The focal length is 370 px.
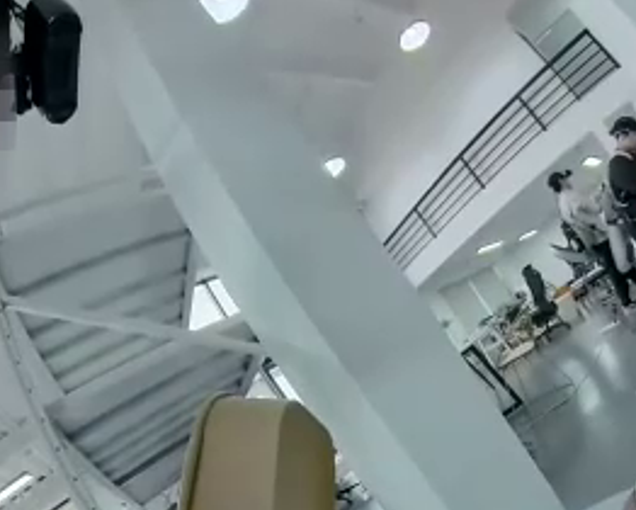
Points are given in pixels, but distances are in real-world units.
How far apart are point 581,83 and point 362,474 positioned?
6.00 metres

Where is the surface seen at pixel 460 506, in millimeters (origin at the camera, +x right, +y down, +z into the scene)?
(217, 408, 471)

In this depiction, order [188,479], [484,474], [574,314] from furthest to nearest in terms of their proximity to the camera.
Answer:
[574,314] > [484,474] > [188,479]

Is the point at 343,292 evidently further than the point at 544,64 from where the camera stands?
No

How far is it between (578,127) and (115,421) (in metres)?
5.92

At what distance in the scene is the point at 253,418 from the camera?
18.7 centimetres

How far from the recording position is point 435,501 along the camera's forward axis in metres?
0.48

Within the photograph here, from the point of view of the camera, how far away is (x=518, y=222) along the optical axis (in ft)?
17.89

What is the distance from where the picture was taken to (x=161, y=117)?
2.863 feet

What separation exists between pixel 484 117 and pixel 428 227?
2.01 metres

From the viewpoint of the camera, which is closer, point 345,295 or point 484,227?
point 345,295

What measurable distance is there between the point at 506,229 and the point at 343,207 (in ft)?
18.51

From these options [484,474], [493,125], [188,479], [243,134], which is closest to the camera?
[188,479]

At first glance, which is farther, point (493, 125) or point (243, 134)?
point (493, 125)

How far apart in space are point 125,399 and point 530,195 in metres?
5.87

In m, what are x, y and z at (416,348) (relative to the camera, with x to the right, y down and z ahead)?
(0.177, 0.167, 0.646)

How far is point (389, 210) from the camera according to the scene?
702.5 centimetres

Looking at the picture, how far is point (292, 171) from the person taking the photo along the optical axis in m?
0.81

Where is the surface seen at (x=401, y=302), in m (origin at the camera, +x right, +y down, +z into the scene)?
(0.159, 0.087, 0.702)

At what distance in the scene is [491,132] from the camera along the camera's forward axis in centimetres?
549.1

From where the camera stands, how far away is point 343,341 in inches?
23.69

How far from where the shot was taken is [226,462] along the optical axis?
172mm

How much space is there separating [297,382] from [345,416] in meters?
0.14
